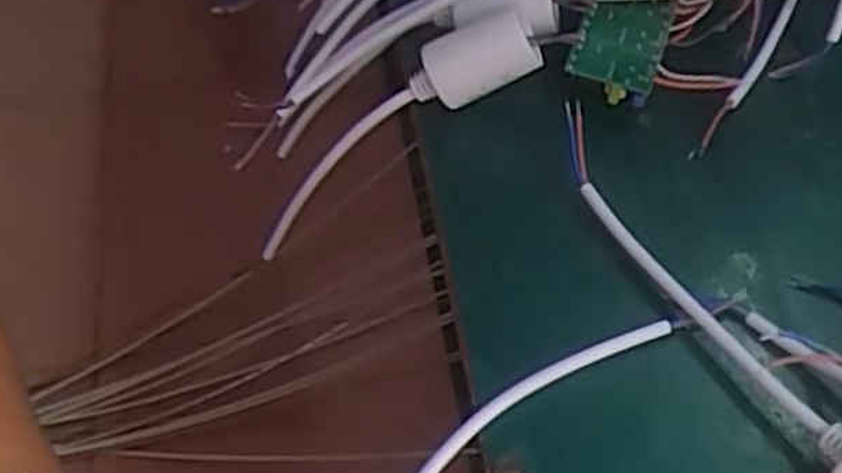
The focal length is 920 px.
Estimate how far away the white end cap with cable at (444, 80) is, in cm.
41.1
